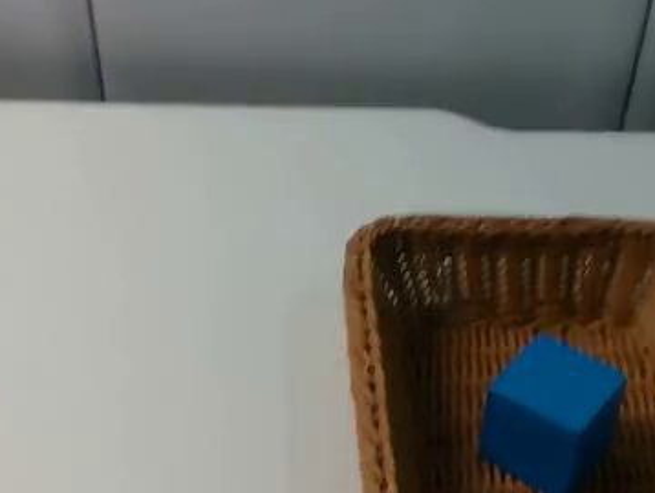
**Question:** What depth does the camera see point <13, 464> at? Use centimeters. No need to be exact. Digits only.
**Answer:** 55

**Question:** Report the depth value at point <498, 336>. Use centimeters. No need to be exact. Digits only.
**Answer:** 62

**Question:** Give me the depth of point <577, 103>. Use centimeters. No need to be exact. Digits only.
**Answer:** 89

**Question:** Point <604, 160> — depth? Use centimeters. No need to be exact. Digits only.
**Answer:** 79

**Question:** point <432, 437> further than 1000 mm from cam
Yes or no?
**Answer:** no

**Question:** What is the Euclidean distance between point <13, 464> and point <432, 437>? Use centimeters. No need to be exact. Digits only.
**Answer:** 21

